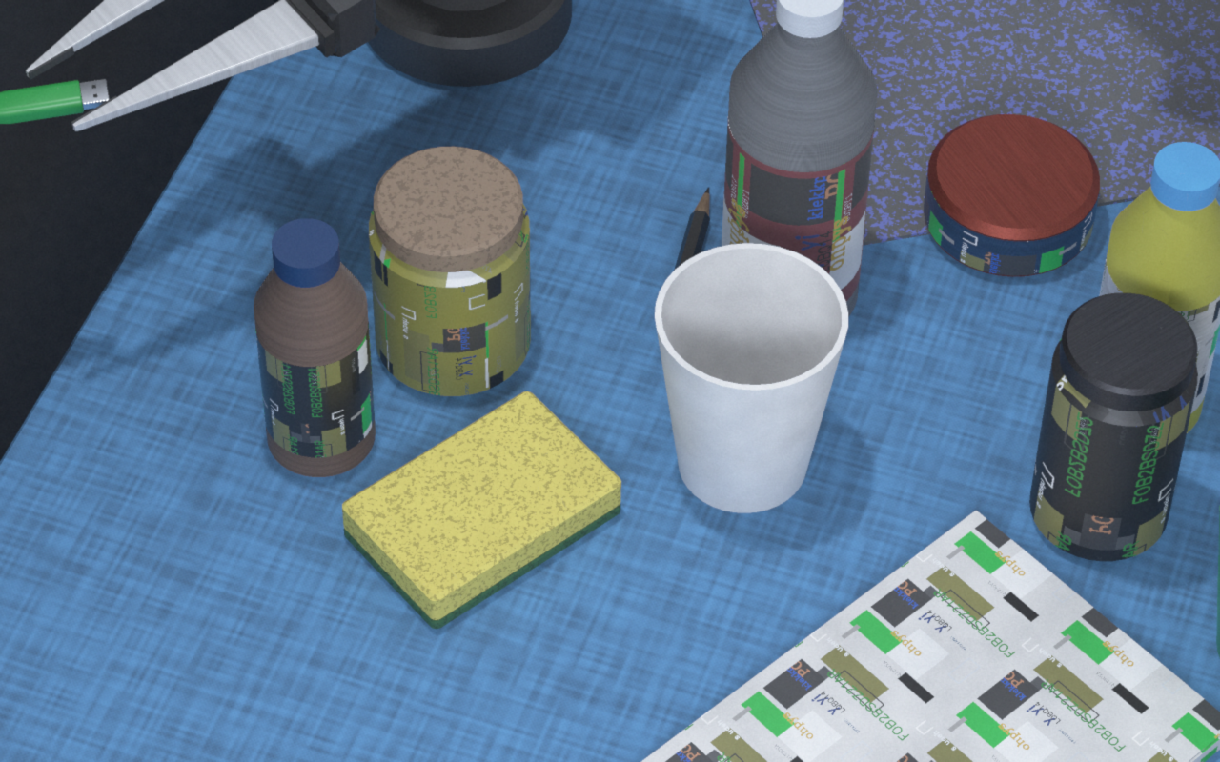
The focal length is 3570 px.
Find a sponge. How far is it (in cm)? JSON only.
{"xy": [481, 509], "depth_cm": 163.8}
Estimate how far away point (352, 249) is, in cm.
177.2
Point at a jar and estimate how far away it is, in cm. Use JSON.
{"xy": [1114, 427], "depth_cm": 157.0}
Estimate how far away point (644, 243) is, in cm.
177.6
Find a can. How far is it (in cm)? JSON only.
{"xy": [1011, 195], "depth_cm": 174.8}
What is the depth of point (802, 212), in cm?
166.5
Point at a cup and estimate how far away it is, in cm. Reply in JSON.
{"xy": [748, 341], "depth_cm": 167.1}
